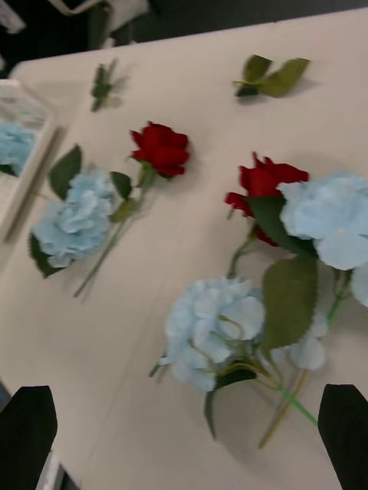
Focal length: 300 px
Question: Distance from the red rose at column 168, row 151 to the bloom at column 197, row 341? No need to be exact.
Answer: Looks like 27 centimetres.

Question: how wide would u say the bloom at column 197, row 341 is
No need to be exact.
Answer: I'd estimate 6 centimetres.

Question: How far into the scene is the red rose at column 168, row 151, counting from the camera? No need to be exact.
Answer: It's roughly 41 centimetres from the lens.

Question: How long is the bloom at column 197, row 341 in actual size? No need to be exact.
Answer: It comes to about 11 centimetres.

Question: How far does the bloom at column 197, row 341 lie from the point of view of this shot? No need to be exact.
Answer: Approximately 25 centimetres.

